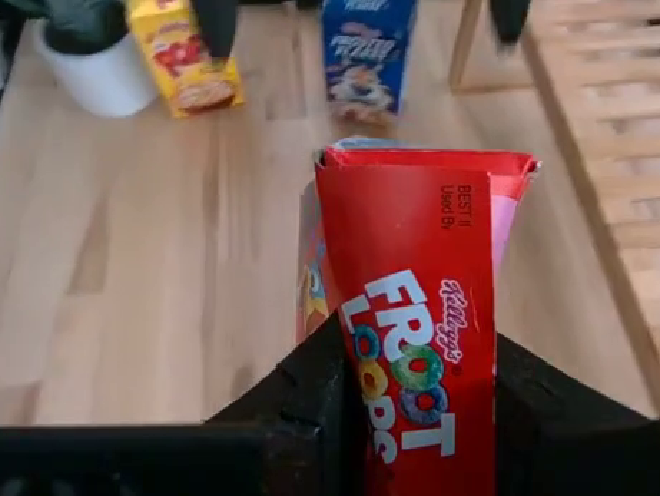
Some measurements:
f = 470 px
Q1. What's the depth of the surface at (613, 115) in this frame?
A1. 25.3 centimetres.

Q2. From this vantage point, how far off is the surface at (481, 387)?
A2. 7.3 centimetres.

Q3. Find the distance between the surface at (352, 372) and the camera.
A3. 7.9 centimetres.

Q4. Order the surface at (340, 164) and the surface at (68, 202) by distance to the camera: which is closest?
A4. The surface at (340, 164).

